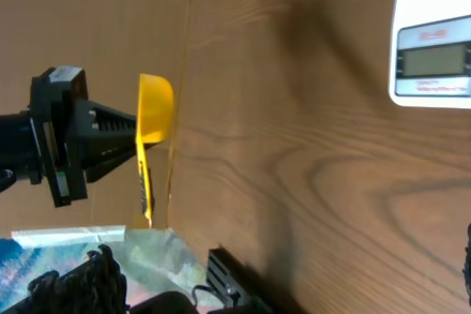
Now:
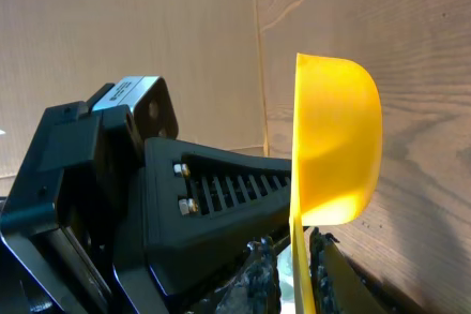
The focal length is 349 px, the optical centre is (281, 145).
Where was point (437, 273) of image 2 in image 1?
[279, 255]
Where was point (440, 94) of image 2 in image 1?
[299, 132]
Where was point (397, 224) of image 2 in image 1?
[261, 220]
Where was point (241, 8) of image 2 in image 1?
[173, 23]
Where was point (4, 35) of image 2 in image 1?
out of view
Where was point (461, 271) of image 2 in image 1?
[293, 252]
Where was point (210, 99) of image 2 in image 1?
[127, 96]
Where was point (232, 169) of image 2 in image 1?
moved
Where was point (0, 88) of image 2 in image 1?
out of view
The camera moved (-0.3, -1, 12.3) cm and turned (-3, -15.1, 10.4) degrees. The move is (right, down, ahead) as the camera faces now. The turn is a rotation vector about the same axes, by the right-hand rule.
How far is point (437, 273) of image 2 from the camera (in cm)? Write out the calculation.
In image 1: (279, 255)
Lens distortion: small
Without the rotation = (279, 255) rotated by (3, 15.1, -10.4) degrees = (391, 229)
Disparity in x = 391 − 437 = -46 px
Pixels from centre = 391 − 281 = 110 px
Depth = (focal length × move right − pixels from centre × move ahead) ÷ disparity = (349 × (-0.3) − 110 × 12.3) ÷ (-46) = (-104.7 − 1353) ÷ (-46) = -1457.7 ÷ (-46) = 31.7 cm
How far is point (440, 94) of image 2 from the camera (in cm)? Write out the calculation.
In image 1: (299, 132)
Lens distortion: small
Without the rotation = (299, 132) rotated by (3, 15.1, -10.4) degrees = (390, 101)
Disparity in x = 390 − 440 = -50 px
Pixels from centre = 390 − 281 = 109 px
Depth = (focal length × move right − pixels from centre × move ahead) ÷ disparity = (349 × (-0.3) − 109 × 12.3) ÷ (-50) = (-104.7 − 1340.7) ÷ (-50) = -1445.4 ÷ (-50) = 28.9 cm
